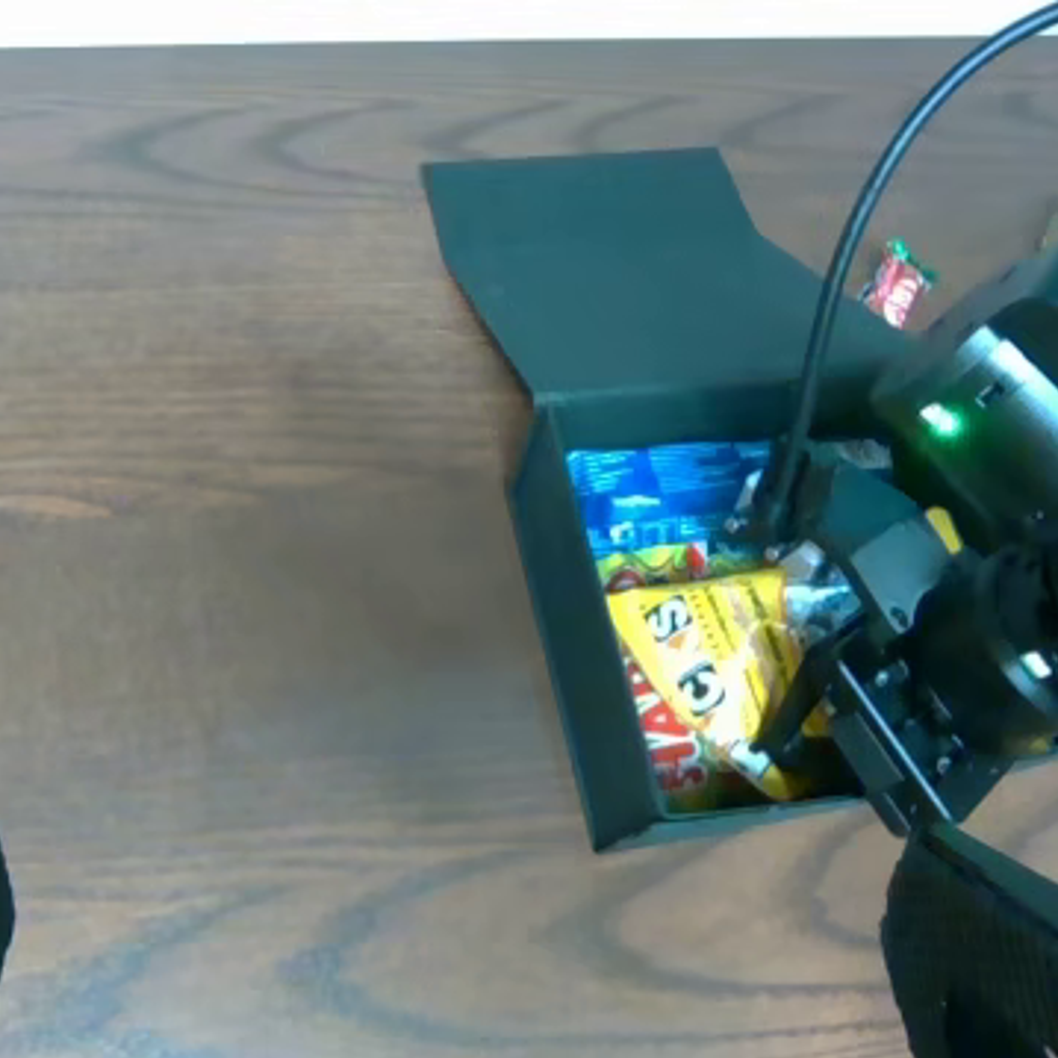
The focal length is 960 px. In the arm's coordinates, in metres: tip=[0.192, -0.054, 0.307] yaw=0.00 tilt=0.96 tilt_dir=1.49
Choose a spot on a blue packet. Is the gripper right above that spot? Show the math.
Blue packet: pixel (658, 490)
Spot straight below the gripper: (346, 1006)
Gap right in the picture ≈ 0.132 m
Gap up in the picture ≈ 0.214 m
Picture right, in the arm's axes = (cos(yaw), sin(yaw)) = (cos(0.00), sin(0.00)) = (1.000, 0.000)
Picture up, in the arm's axes = (-sin(yaw), cos(yaw)) = (0.000, 1.000)
Move = gap right × picture right + gap up × picture up = 0.132 × (1.000, 0.000) + 0.214 × (0.000, 1.000) = (0.132, 0.214) m
Goal = tip + move = (0.192, -0.054) + (0.132, 0.214) = (0.324, 0.160) m
Distance to move = √(0.132² + 0.214²) = 0.251 m
Lined up (within 0.02 m)? 0.251 ≥ 0.02, so no
